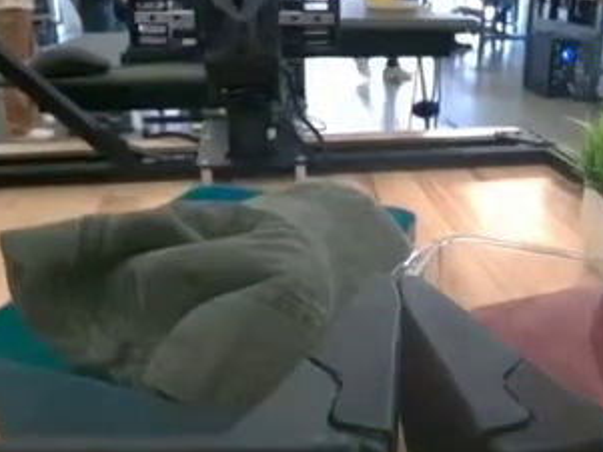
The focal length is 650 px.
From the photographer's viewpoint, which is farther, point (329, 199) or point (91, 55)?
point (91, 55)

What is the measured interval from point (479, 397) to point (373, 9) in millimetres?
1177

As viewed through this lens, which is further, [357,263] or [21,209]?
[21,209]

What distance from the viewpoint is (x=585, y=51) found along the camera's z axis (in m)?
4.637

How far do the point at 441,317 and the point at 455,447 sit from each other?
0.065ft

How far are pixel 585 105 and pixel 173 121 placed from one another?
4.304 metres

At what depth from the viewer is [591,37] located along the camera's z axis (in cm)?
455.3

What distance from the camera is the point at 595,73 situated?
183.22 inches

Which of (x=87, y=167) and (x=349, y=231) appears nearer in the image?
(x=349, y=231)

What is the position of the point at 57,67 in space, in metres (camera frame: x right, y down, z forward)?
(-0.383, -0.252, 1.031)

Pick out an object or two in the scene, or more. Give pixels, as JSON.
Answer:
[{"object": "grey-green hat", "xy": [203, 281]}]

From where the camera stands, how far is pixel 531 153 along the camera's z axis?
80.0 centimetres

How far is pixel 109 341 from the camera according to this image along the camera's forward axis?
0.315 metres

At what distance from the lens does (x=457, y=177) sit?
75.7 centimetres

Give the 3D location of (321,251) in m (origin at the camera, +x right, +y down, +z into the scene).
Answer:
(0.011, 0.013, 0.338)

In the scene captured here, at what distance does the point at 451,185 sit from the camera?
28.92 inches

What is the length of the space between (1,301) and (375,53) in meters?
0.755

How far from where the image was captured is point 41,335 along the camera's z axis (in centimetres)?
32.5
